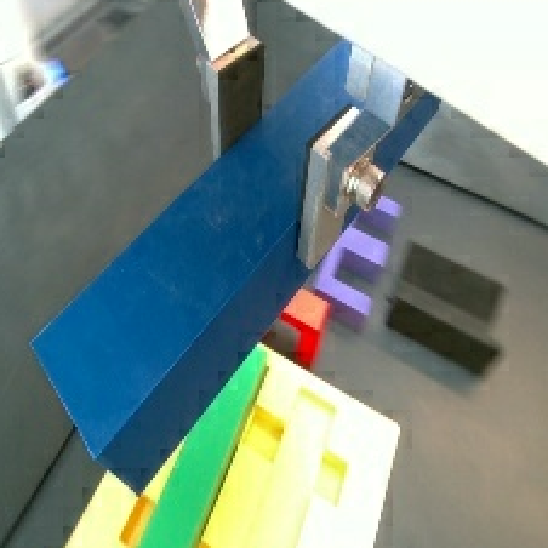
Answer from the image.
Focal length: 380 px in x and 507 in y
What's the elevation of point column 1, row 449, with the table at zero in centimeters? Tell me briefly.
It's 4.3 cm up.
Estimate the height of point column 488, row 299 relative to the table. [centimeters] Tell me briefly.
It's 2.2 cm up.
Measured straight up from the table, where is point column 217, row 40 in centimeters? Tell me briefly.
Its height is 33.6 cm.
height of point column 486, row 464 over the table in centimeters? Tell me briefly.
Its height is 0.0 cm.
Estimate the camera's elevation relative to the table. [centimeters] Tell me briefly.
The camera is at 40.9 cm.
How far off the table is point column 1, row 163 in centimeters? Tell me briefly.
It's 15.6 cm up.
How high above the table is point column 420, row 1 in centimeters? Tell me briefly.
Its height is 38.0 cm.
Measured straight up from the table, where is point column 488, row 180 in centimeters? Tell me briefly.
Its height is 2.1 cm.
